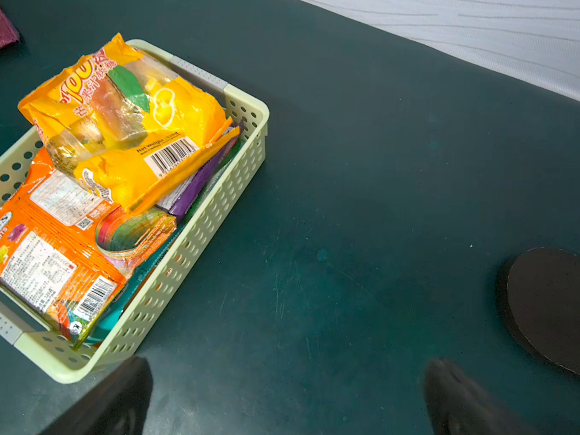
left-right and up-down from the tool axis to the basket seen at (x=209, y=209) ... 7.7 cm to the left / 4.3 cm down.
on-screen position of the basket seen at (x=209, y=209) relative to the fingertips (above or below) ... Above.
